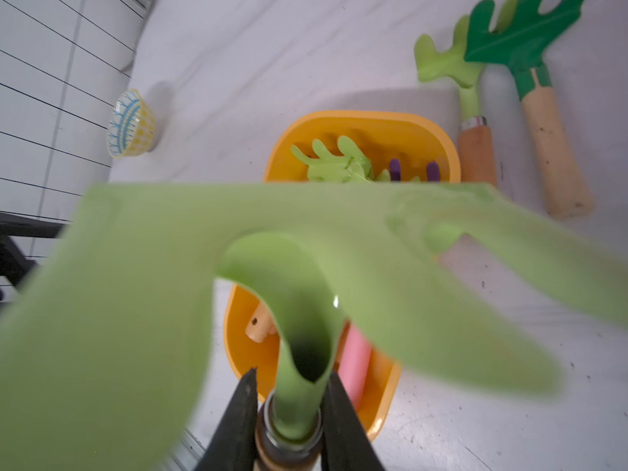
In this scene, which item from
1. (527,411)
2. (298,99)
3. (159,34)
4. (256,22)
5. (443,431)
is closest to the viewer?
(527,411)

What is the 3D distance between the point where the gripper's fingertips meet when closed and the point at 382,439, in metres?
0.199

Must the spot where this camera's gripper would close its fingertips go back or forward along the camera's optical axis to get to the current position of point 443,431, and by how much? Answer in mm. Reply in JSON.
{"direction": "forward", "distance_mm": 125}

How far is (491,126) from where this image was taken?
0.234 metres

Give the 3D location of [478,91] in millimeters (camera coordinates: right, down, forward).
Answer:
(142, -117, 242)

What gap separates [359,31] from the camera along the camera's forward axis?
307mm

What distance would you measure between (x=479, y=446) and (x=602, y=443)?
68 millimetres

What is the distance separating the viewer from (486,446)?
207 millimetres

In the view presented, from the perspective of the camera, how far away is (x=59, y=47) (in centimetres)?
51.5

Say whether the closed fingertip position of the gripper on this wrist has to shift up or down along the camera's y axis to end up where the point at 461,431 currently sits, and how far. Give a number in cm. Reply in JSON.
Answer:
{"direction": "down", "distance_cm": 9.1}

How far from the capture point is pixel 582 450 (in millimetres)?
185

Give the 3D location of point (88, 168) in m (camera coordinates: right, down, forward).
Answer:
(-0.549, -0.152, 0.594)

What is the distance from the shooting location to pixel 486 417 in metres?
0.209

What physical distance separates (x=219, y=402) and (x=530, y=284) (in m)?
0.349

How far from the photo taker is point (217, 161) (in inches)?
15.57

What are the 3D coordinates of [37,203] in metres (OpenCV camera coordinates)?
(-0.606, -0.065, 0.525)

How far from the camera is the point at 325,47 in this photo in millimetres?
327

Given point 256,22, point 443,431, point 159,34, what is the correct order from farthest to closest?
point 159,34 > point 256,22 > point 443,431

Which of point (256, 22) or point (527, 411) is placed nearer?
point (527, 411)

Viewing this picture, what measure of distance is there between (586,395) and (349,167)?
0.721ft

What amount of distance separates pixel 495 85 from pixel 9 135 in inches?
31.63

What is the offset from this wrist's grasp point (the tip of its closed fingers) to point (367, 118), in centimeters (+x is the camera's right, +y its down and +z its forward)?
(5.0, -13.8, 12.0)

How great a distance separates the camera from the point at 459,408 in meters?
0.218

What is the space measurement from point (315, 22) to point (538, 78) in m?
0.256

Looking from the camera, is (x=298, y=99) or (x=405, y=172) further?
(x=298, y=99)

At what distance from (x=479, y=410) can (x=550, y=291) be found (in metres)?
0.097

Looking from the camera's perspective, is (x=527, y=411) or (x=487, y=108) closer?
(x=527, y=411)
